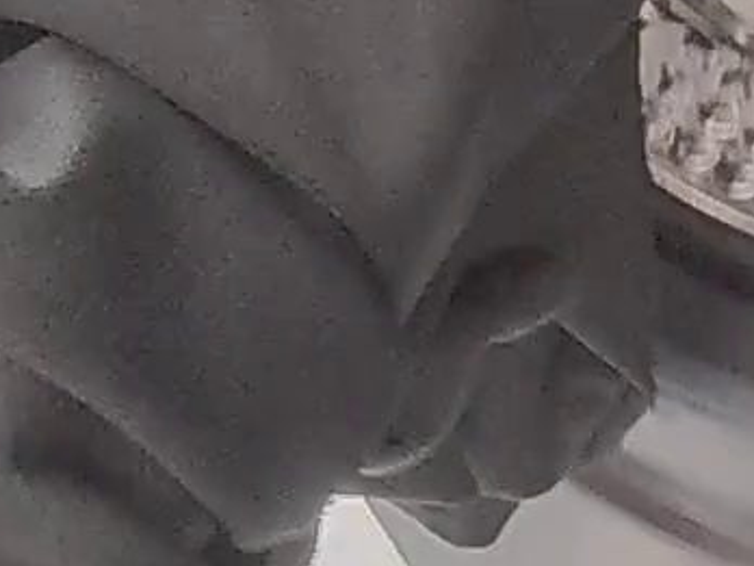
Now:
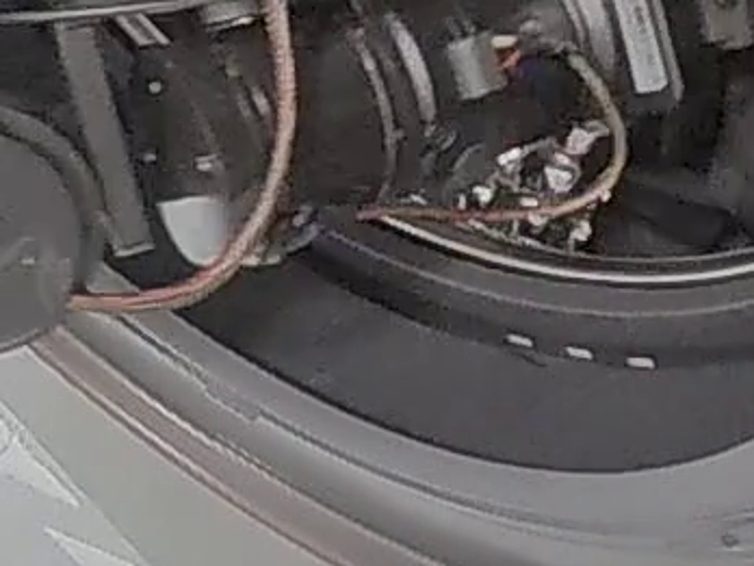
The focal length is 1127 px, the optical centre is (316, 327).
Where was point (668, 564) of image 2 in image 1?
out of view
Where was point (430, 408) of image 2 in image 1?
out of view
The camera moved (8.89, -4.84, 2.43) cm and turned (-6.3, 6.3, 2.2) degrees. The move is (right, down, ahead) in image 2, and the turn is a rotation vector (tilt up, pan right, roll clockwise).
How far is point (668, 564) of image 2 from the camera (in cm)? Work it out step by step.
Same point in image 1: out of view, so can't triangulate
Estimated depth ~ 26.7 cm
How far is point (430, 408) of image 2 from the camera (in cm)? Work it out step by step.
Same point in image 1: out of view, so can't triangulate
Estimated depth ~ 31.5 cm
